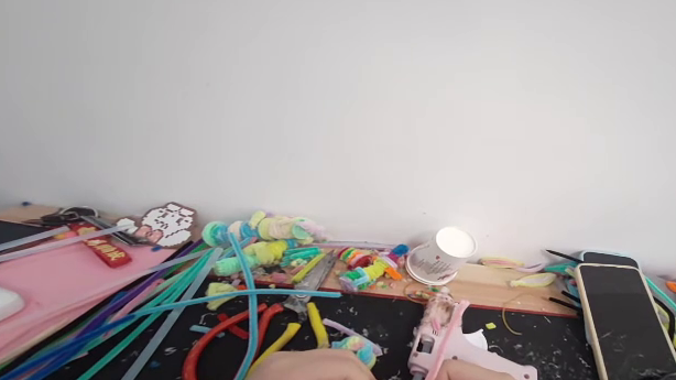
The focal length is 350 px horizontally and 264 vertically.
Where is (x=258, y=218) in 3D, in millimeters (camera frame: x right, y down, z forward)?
(-84, 44, 451)

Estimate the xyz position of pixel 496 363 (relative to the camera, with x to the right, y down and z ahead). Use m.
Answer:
(0.137, 0.205, 0.286)

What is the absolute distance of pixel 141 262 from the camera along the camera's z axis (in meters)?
0.445

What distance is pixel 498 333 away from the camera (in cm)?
34.1

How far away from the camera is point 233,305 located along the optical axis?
0.386 metres

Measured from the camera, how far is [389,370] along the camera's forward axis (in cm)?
31.2

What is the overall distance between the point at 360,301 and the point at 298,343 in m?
0.077

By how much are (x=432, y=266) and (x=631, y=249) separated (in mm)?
302

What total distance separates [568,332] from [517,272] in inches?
4.37

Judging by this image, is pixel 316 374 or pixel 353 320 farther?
pixel 353 320

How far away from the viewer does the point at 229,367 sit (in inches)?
13.04

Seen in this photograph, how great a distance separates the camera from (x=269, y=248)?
1.438ft

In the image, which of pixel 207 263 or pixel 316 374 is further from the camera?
pixel 207 263

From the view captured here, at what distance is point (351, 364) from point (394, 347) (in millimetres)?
109

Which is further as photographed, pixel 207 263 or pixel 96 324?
pixel 207 263

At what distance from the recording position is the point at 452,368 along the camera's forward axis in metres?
0.233

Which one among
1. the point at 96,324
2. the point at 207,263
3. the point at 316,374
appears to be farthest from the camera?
the point at 207,263

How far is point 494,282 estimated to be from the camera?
40.9 cm

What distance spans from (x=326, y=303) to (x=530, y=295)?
0.242m

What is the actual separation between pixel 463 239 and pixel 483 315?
0.378 feet

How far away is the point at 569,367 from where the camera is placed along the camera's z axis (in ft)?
0.984

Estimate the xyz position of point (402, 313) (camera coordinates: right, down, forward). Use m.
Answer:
(0.070, 0.176, 0.373)

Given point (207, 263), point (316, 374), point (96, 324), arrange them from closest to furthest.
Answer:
point (316, 374) → point (96, 324) → point (207, 263)
